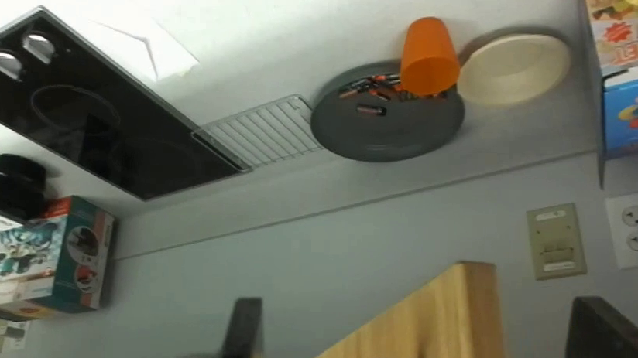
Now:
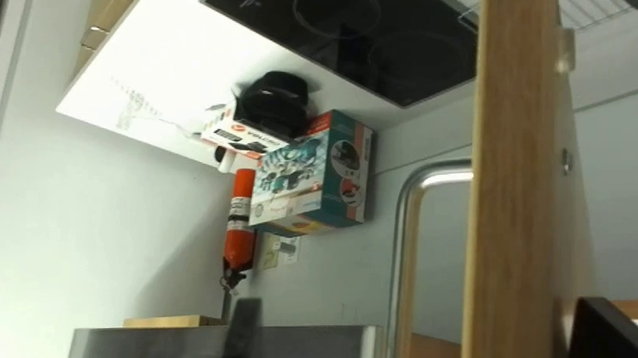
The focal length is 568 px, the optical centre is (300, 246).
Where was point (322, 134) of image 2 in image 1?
[60, 219]
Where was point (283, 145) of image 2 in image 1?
[16, 226]
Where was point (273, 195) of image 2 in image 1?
[0, 277]
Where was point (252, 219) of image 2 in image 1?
out of view
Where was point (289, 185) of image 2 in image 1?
[19, 269]
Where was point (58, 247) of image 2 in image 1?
out of view
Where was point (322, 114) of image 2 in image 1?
[61, 199]
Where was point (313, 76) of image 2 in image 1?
[52, 163]
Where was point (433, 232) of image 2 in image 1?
[167, 320]
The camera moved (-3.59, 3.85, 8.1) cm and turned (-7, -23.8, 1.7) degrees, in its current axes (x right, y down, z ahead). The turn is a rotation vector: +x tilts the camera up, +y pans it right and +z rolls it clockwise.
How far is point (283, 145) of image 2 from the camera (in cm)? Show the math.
In image 1: (16, 226)
Lens distortion: small
Without the rotation = (16, 226) rotated by (7, 23.8, -1.7) degrees = (270, 165)
Parallax in y = 165 - 145 = 20 px
Pixels from centre = 165 - 246 = -81 px
Depth = (focal length * move down - pixels from centre * move ahead) / parallax = (568 * 3.85 - (-81) * 8.1) / 20 = (2186.8 - (-656.1)) / 20 = 2842.9 / 20 = 142.1 cm
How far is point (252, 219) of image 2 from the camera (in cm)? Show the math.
In image 1: out of view, so can't triangulate
Depth ~ 144.9 cm
